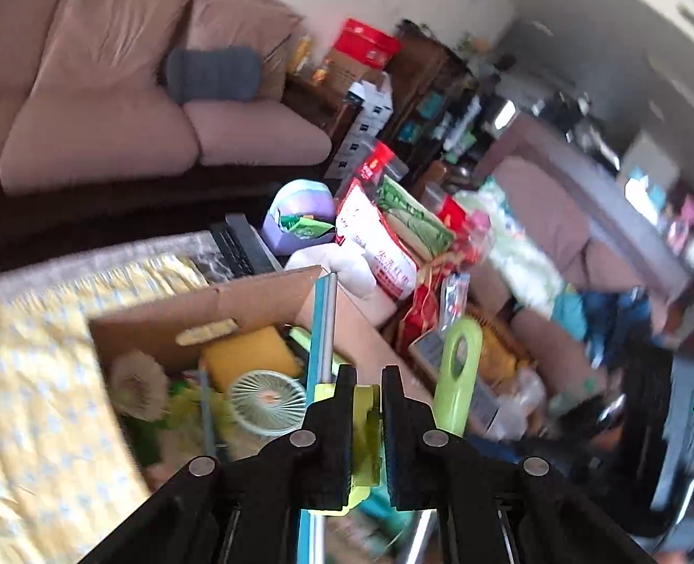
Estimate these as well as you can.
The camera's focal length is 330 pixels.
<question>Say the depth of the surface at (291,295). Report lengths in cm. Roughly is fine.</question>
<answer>38 cm.</answer>
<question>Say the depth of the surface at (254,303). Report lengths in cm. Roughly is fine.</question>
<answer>35 cm.</answer>
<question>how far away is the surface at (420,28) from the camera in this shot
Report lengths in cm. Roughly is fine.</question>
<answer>196 cm.</answer>
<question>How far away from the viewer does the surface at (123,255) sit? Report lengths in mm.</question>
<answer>418 mm.</answer>
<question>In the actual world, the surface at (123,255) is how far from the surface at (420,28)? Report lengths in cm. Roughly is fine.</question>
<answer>267 cm.</answer>
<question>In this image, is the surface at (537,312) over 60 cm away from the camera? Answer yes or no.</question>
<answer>Yes.</answer>
